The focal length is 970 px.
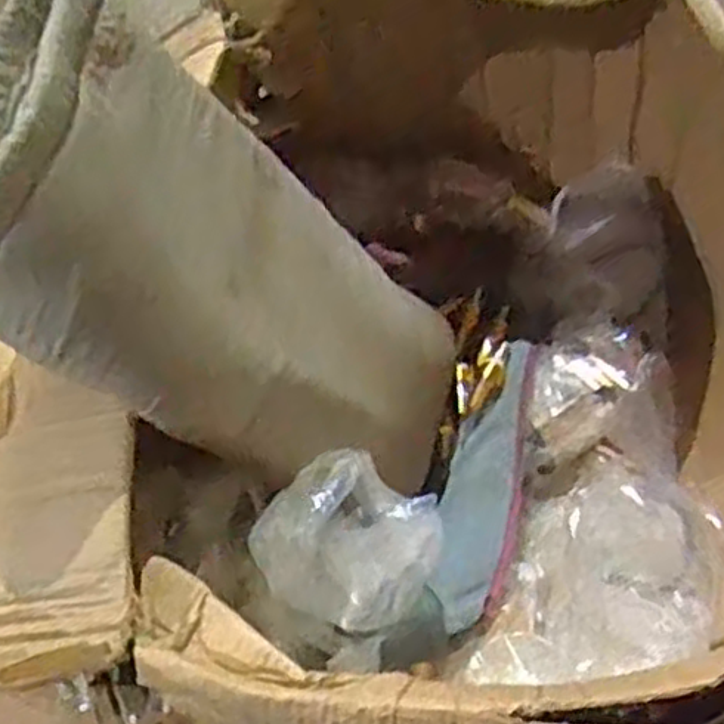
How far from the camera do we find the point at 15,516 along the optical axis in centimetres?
71.4

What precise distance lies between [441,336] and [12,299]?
457 millimetres

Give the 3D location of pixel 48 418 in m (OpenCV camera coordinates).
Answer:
(-0.230, 0.043, 0.731)

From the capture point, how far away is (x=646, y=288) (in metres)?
1.112

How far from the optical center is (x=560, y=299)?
3.426 ft

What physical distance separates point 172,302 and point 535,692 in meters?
0.359

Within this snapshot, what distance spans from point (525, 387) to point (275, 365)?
33.8 cm

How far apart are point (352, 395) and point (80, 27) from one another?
33.7 cm

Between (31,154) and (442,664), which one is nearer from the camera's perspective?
(31,154)

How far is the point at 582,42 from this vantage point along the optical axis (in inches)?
40.10

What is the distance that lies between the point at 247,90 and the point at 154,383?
1.371 feet

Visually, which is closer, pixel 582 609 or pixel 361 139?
pixel 582 609

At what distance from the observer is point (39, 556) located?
68.8 centimetres

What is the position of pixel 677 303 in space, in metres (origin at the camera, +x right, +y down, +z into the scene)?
(0.355, -0.065, 1.086)

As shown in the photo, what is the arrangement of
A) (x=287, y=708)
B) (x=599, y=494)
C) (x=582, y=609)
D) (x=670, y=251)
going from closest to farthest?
1. (x=287, y=708)
2. (x=582, y=609)
3. (x=599, y=494)
4. (x=670, y=251)

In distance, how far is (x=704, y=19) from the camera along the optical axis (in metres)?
0.800

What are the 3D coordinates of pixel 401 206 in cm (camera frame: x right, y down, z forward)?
(4.7, -17.8, 114.7)

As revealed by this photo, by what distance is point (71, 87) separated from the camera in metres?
0.636

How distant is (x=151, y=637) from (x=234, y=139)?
1.266 feet

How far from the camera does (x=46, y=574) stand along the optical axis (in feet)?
2.229

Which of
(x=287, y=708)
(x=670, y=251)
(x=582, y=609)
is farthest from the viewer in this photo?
(x=670, y=251)

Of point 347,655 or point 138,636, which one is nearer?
point 138,636

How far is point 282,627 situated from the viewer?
83.3 centimetres
